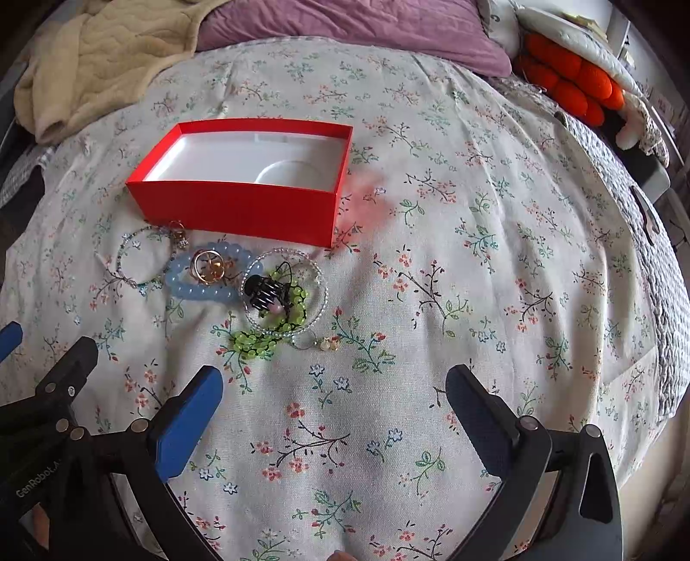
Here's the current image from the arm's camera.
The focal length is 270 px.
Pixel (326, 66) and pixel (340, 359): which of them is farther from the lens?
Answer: pixel (326, 66)
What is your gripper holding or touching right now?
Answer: Nothing, it's empty.
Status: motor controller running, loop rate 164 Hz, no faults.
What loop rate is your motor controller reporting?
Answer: My motor controller is reporting a loop rate of 164 Hz.
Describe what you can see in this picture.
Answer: An open gripper is over a bed with a floral sheet, where a pile of bracelets and other jewellery lies beside an open red box with a white inside.
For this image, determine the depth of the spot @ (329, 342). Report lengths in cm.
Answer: 17.5cm
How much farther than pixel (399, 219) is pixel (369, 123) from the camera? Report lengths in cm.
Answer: 6.2cm
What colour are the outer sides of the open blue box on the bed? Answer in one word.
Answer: Red
